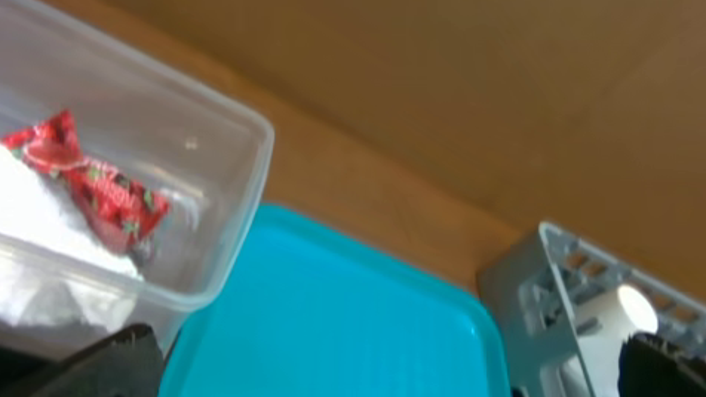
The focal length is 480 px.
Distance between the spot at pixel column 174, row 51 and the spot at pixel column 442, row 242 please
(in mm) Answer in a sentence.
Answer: The vector from the spot at pixel column 174, row 51 to the spot at pixel column 442, row 242 has a length of 391 mm.
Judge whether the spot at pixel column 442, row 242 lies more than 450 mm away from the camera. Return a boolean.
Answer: True
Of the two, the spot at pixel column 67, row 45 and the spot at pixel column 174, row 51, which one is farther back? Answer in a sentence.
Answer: Comparing the spot at pixel column 67, row 45 with the spot at pixel column 174, row 51, the object at greater depth is the spot at pixel column 174, row 51.
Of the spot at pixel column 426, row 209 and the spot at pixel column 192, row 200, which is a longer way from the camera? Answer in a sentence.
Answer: Between the spot at pixel column 192, row 200 and the spot at pixel column 426, row 209, the one that lies farther from the camera is the spot at pixel column 426, row 209.
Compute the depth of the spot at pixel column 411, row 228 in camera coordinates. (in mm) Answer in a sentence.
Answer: The camera depth at the spot at pixel column 411, row 228 is 584 mm.
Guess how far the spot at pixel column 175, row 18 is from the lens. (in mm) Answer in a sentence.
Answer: The spot at pixel column 175, row 18 is at a depth of 571 mm.
